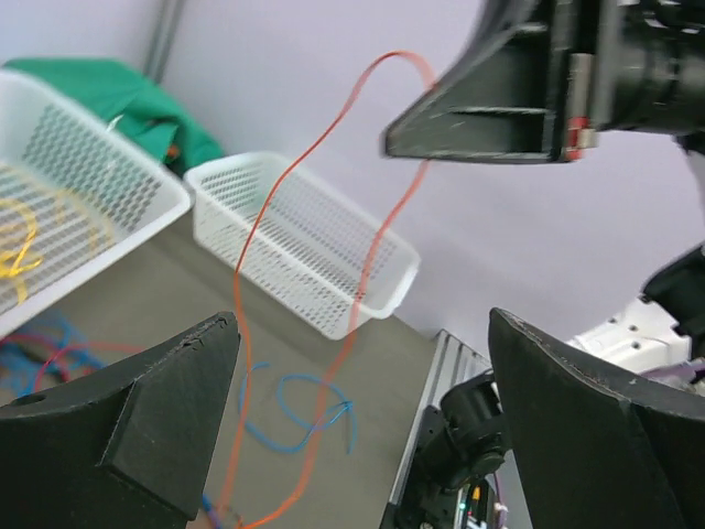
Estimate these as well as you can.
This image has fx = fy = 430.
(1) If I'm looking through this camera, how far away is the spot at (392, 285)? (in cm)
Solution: 70.5
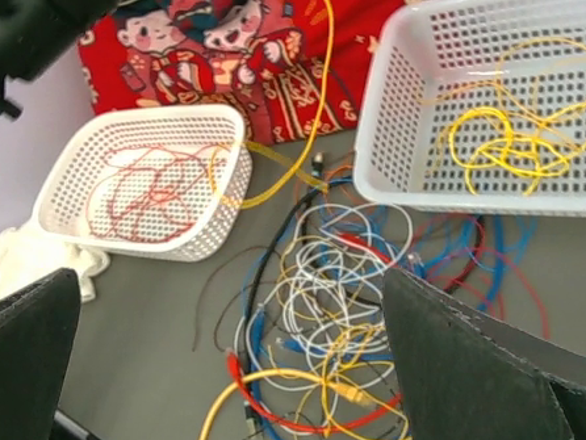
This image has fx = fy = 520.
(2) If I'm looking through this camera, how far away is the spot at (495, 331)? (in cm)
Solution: 10.1
